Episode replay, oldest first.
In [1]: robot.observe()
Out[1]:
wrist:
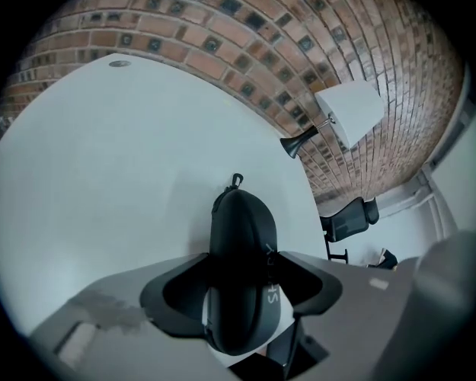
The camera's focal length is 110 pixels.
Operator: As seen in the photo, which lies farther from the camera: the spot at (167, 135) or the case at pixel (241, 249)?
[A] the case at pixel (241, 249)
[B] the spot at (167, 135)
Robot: [B] the spot at (167, 135)
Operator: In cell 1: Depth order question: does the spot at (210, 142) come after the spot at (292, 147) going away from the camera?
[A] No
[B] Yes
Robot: [A] No
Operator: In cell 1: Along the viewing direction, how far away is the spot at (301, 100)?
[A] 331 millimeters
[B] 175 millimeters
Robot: [A] 331 millimeters
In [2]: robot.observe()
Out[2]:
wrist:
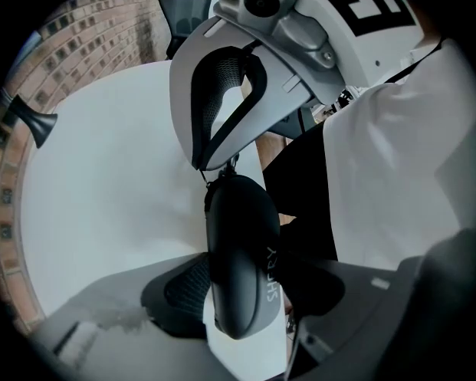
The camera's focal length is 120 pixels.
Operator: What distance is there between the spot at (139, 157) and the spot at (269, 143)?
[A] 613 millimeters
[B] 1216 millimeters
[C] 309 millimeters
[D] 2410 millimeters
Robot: [B] 1216 millimeters
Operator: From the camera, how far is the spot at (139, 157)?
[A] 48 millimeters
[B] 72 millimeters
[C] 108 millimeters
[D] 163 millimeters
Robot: [C] 108 millimeters
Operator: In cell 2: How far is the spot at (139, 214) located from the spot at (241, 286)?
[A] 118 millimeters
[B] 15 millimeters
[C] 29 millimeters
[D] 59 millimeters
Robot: [A] 118 millimeters
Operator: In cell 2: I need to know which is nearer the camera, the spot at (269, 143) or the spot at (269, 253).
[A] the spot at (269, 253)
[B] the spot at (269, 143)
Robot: [A] the spot at (269, 253)
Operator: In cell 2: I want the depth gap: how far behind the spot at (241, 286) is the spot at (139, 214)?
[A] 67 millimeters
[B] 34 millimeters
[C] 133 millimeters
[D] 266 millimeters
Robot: [B] 34 millimeters
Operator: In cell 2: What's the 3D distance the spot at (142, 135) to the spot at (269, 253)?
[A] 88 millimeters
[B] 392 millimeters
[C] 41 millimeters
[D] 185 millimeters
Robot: [D] 185 millimeters
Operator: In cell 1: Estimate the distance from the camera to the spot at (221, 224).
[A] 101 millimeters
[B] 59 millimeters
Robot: [A] 101 millimeters
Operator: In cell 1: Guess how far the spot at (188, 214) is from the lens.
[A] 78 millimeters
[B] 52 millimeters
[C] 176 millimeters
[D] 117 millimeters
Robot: [D] 117 millimeters
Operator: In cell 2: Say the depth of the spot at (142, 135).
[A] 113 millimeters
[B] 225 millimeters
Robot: [A] 113 millimeters
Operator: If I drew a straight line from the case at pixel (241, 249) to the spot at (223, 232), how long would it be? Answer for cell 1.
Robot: 22 millimeters
